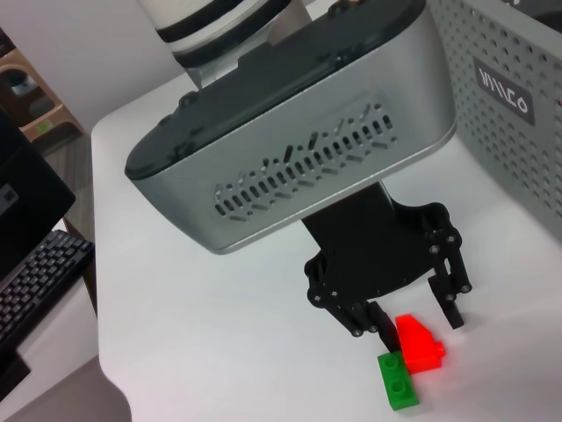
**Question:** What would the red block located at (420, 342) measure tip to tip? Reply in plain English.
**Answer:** The real-world length of the red block located at (420, 342) comes to approximately 30 millimeters.

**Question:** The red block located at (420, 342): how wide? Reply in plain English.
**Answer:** Width-wise, the red block located at (420, 342) comes in at 20 millimeters.

